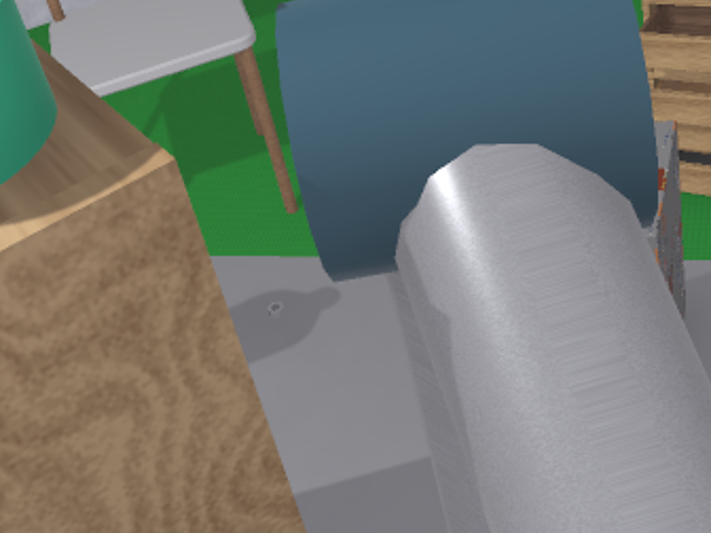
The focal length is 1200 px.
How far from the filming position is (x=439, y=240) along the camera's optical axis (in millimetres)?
397

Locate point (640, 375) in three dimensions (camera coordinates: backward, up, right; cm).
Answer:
(-36.8, -3.3, 8.4)

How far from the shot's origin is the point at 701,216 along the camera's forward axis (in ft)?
8.05

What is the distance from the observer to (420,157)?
398mm

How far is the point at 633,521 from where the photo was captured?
0.35m

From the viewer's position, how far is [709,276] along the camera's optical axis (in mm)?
1185

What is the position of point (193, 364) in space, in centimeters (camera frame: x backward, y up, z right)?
(-40.7, -3.4, -5.5)

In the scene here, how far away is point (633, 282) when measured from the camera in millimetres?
384

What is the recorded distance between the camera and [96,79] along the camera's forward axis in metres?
2.46

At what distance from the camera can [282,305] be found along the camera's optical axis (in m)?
1.26

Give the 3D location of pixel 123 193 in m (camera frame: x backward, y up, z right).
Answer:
(-0.361, 0.022, -0.071)

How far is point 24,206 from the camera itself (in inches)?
14.33
